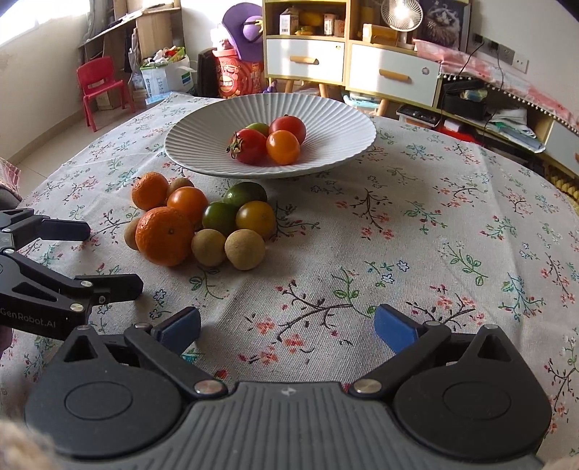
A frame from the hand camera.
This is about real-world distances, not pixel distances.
how far the spot at [280, 315] from the spot at [470, 296]
Roughly is fine. Don't use digits.
Answer:
thirteen centimetres
how far is the spot at [492, 191] from the spot at [478, 354] in real life
Roughly is fine. Don't use digits.
Answer:
twenty-six centimetres
Calculate the distance from the spot at [59, 275] to the spot at [366, 223]. Roughly is fine. Don't use digits.
Answer:
twenty-one centimetres
Need the closer of the spot at [280, 315] and the spot at [366, 223] to the camera.
Answer:
the spot at [280, 315]
How far does the spot at [59, 275] lie from the point of view of this shot? Roughly is fine. Don't use digits.
Answer:
eleven centimetres
